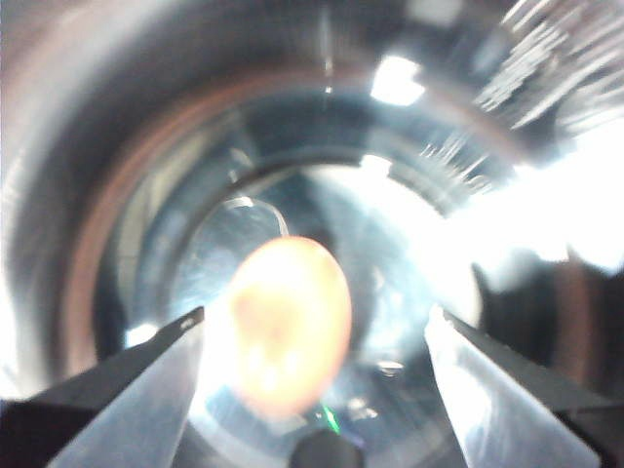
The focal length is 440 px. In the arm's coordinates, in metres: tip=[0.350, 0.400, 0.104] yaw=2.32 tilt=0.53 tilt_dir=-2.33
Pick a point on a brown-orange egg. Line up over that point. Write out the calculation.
Brown-orange egg: at (287, 326)
Where the gripper would land: (319, 317)
Offset right in the picture ≈ -0.009 m
Offset up in the picture ≈ -0.002 m
Picture right, in the arm's axes = (cos(yaw), sin(yaw)) = (cos(2.32), sin(2.32)) = (-0.681, 0.732)
Picture up, in the arm's axes = (-sin(yaw), cos(yaw)) = (-0.732, -0.681)
Move = offset right * picture right + offset up * picture up = -0.009 * (-0.681, 0.732) + (-0.002) * (-0.732, -0.681) = (0.008, -0.005) m
Goal = tip + move = (0.350, 0.400) + (0.008, -0.005) = (0.358, 0.395) m
Length of the move = sqrt(0.008^2 + (-0.005)^2) = 0.009 m
Lined up already (within 0.02 m)? 0.009 < 0.02, so yes
